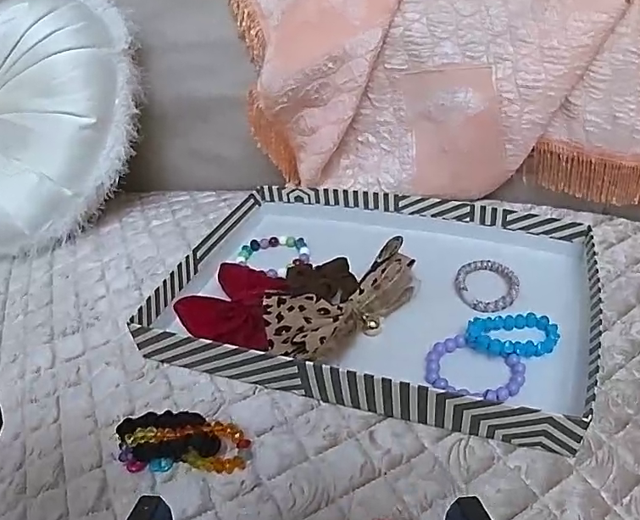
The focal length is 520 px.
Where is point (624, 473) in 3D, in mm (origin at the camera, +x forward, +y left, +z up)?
(258, -187, -118)

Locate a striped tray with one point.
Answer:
[346, 396]

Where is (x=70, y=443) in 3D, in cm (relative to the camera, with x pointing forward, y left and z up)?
(32.9, 18.0, -12.5)

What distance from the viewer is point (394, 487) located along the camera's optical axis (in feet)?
0.906

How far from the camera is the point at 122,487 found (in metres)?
0.290

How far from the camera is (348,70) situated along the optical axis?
52.4cm

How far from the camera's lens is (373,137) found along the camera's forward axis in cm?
57.0

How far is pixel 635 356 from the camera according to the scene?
1.106ft

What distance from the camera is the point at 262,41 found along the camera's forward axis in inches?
22.54

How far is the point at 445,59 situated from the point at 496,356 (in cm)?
31.2

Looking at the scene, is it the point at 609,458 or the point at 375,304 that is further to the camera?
the point at 375,304

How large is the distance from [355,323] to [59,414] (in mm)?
239

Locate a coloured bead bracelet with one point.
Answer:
[186, 443]

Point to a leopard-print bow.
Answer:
(314,315)

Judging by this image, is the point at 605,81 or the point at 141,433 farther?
the point at 605,81

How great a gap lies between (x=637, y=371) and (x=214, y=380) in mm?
313

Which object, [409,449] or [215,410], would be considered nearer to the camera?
[409,449]

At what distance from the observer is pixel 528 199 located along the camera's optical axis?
532mm

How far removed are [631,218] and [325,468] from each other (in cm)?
43.3

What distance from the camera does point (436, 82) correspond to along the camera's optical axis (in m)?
0.512
